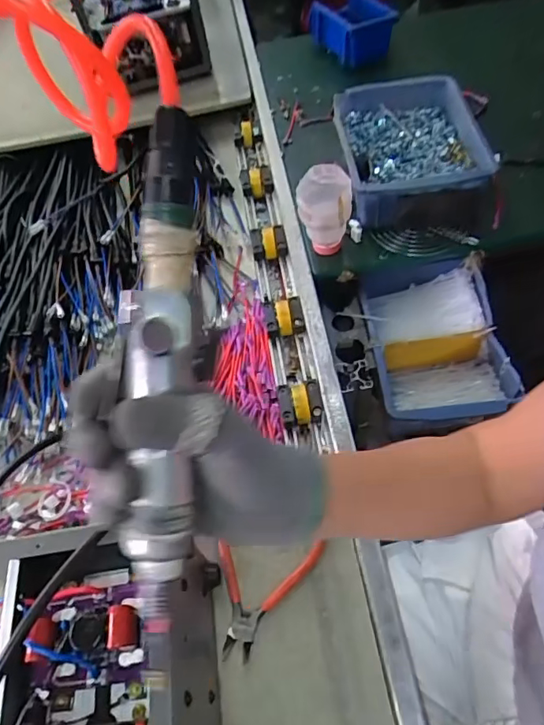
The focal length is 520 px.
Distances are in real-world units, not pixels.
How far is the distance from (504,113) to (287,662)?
32.48 inches

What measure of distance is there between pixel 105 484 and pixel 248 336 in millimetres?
484

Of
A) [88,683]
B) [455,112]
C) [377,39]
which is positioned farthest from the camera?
[377,39]

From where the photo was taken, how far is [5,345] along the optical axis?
0.715 m

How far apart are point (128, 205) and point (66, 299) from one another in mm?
231

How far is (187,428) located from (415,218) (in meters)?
0.563

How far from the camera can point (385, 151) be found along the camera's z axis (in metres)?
0.747

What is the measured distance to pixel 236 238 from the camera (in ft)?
2.739

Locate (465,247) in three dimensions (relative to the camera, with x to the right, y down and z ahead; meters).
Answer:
(0.258, -0.154, 0.690)

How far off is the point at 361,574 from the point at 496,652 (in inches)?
5.76

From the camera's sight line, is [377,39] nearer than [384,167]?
No

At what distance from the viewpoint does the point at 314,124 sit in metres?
0.890

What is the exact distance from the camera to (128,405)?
24.9 centimetres

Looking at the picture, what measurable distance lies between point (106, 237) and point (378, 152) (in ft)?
1.427

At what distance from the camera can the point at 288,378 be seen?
68.7 centimetres

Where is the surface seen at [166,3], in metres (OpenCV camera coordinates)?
(-0.182, -0.620, 0.893)

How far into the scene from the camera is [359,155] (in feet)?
2.401

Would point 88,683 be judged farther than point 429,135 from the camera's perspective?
No

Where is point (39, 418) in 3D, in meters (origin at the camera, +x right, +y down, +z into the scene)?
(-0.306, 0.073, 0.679)

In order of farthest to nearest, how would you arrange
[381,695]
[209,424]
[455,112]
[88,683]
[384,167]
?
1. [455,112]
2. [384,167]
3. [381,695]
4. [88,683]
5. [209,424]

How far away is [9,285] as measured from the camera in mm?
800

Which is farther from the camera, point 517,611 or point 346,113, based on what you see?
point 346,113

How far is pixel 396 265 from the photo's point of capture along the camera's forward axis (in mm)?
715
